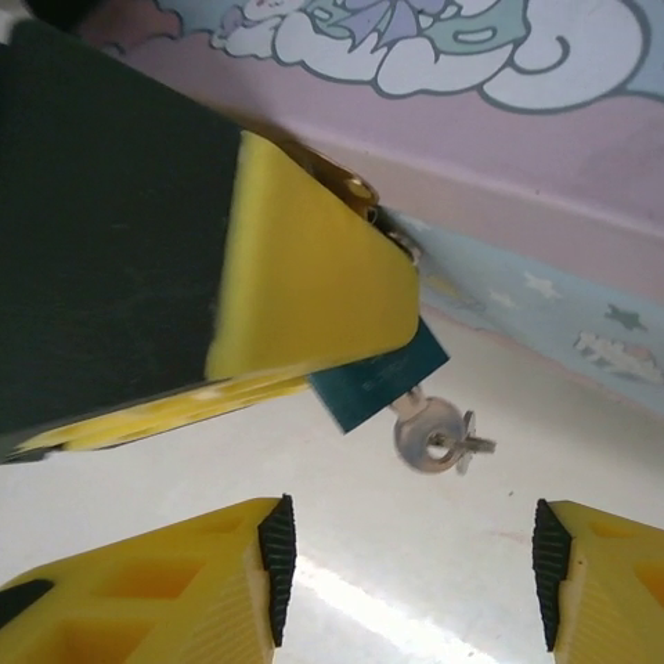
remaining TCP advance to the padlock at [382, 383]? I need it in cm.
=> 1.6 cm.
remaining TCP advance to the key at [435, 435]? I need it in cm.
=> 1.8 cm.
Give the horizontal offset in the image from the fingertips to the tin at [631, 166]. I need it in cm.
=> Right: 2.4 cm.
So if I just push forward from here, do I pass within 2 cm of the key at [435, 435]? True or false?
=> True.
